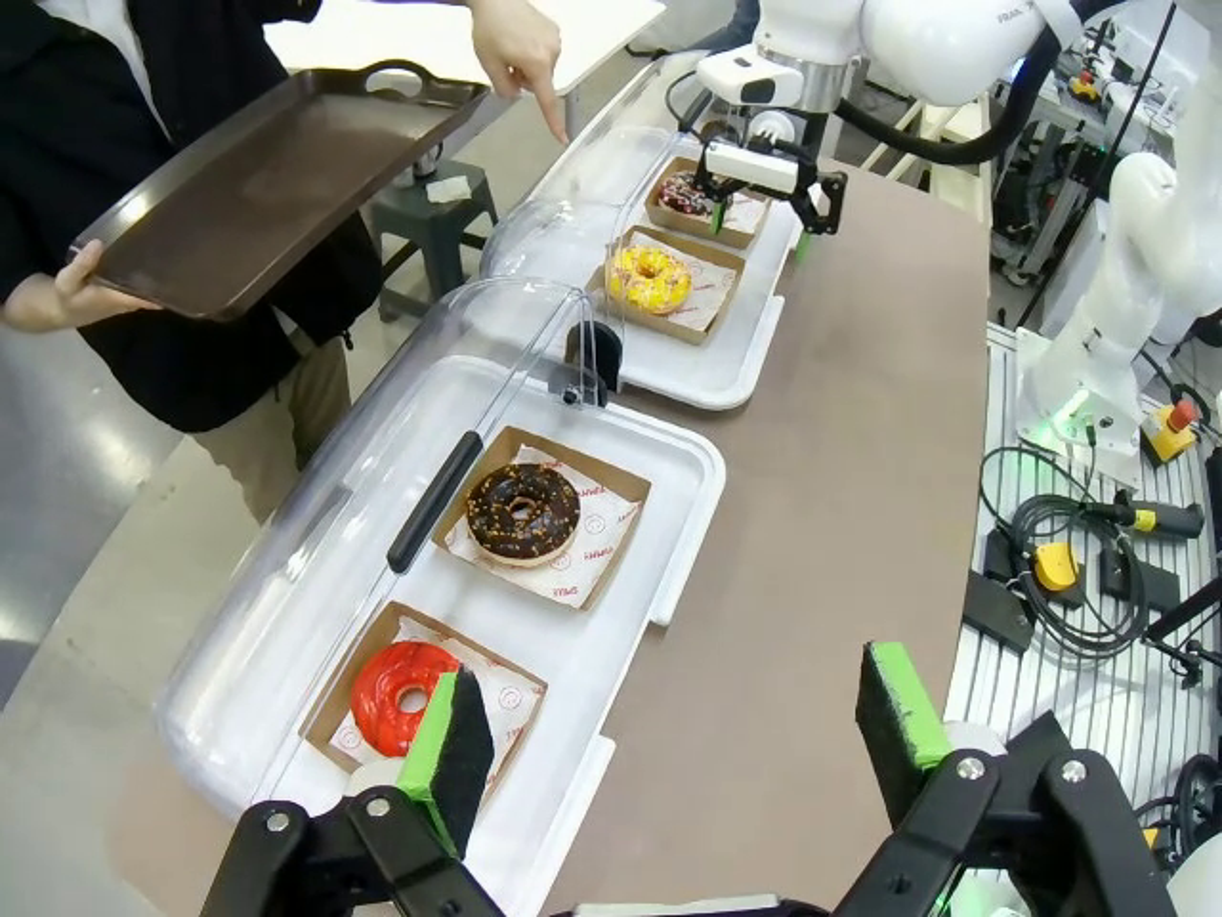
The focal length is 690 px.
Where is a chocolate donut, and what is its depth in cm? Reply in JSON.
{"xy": [524, 511], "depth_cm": 56.5}
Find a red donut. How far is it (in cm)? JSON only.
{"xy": [405, 667], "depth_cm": 48.3}
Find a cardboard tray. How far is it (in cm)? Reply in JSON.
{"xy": [625, 482], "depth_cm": 59.3}
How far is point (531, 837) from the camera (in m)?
0.440
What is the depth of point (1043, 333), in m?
1.973
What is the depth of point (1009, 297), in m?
2.136
